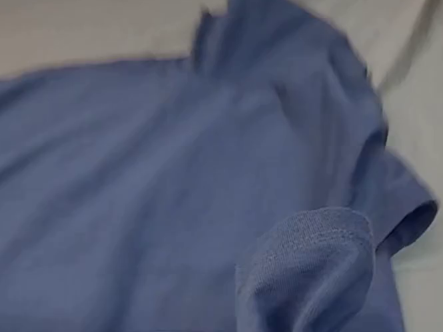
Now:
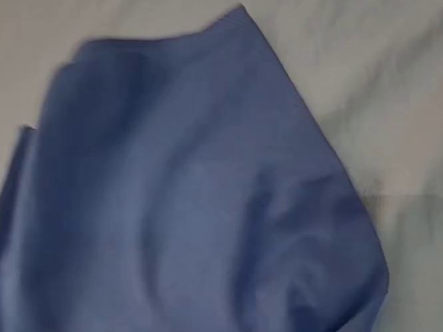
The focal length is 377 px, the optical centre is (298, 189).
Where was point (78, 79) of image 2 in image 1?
[128, 69]
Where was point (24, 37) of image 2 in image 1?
[73, 45]
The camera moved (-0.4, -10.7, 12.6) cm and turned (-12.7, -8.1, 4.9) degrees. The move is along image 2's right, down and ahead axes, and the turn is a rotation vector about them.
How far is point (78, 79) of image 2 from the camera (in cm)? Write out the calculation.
In image 1: (128, 69)
Lens distortion: too large to triangulate
Depth ~ 17.8 cm
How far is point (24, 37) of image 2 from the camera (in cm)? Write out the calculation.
In image 1: (73, 45)
Lens distortion: too large to triangulate
Depth ~ 24.7 cm
